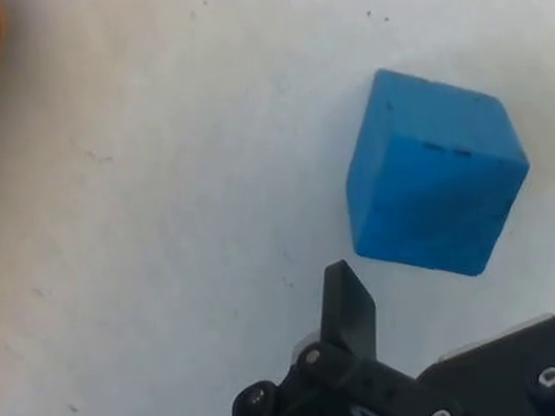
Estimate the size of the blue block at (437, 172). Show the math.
True size: about 6.9 cm
Opposite edges: (414, 266), (459, 87)
Size in the image = sqrt((459 - 414)^2 + (266 - 87)^2) = 185 px
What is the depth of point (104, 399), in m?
0.392
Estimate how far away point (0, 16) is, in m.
0.218
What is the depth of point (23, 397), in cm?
38.6
